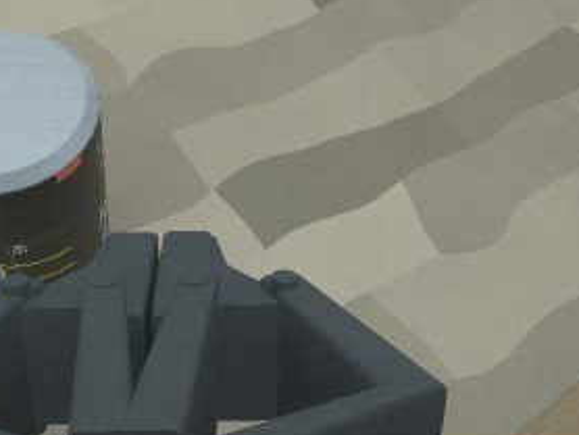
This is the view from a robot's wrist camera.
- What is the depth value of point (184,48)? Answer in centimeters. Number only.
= 35.1
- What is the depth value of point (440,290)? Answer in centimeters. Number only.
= 31.5
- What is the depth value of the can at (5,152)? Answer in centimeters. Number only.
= 15.9
